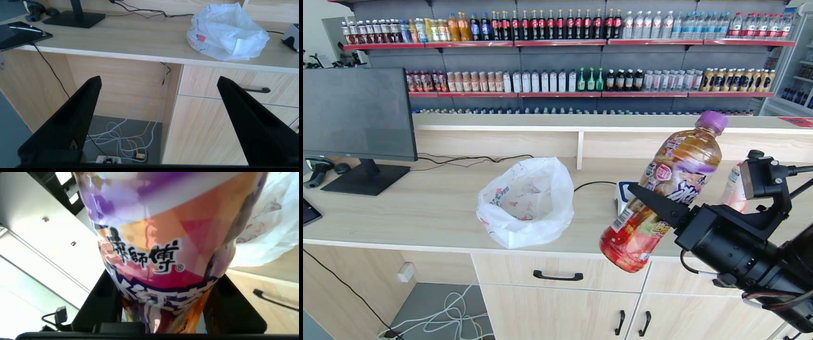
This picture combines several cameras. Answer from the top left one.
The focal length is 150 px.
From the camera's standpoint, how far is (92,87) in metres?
0.112

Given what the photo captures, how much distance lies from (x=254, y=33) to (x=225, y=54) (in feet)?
0.276

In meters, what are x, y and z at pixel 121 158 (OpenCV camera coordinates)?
(-0.195, 0.536, 1.130)

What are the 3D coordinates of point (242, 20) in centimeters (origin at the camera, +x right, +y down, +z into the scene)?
(35.2, -24.3, 56.8)

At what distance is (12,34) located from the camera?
1.766ft

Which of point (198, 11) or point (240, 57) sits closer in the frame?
point (240, 57)

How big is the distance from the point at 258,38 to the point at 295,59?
0.209m

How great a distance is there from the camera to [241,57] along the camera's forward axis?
440mm

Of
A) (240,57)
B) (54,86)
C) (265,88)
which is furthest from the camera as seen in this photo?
(54,86)

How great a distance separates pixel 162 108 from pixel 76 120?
1.186 m

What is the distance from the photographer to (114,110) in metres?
1.342

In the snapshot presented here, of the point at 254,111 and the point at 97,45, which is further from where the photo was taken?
the point at 97,45

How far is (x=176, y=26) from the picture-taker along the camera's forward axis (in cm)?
68.9

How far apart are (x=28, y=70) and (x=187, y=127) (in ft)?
2.740

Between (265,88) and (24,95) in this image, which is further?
(24,95)

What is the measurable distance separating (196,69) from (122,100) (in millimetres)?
871

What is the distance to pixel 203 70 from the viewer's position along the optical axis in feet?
1.599

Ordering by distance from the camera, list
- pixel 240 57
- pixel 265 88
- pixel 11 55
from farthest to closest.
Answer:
1. pixel 11 55
2. pixel 265 88
3. pixel 240 57

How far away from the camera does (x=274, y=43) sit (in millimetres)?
585

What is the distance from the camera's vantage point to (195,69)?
0.489 meters

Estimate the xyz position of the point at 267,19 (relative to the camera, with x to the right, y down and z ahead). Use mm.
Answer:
(631, -350, 800)

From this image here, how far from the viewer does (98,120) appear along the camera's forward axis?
1.369 m

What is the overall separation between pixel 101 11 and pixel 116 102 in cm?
70.4
